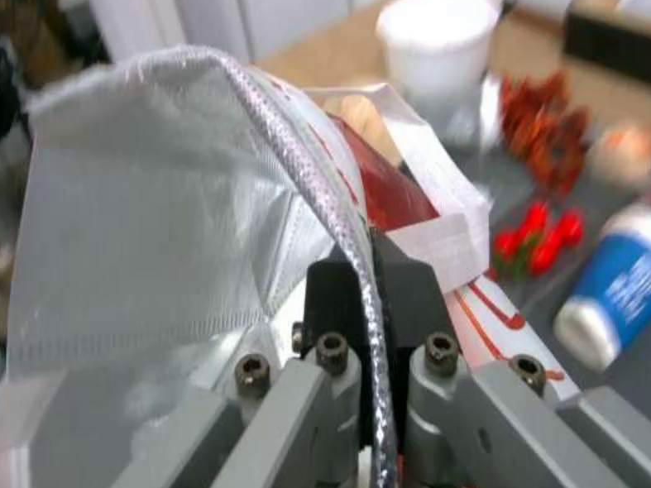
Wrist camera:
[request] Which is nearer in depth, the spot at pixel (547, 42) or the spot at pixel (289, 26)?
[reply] The spot at pixel (547, 42)
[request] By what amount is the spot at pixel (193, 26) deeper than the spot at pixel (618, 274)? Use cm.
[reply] About 85.7 cm
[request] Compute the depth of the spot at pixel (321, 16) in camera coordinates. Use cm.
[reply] About 140.2 cm
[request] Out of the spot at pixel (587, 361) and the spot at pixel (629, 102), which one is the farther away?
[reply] The spot at pixel (629, 102)
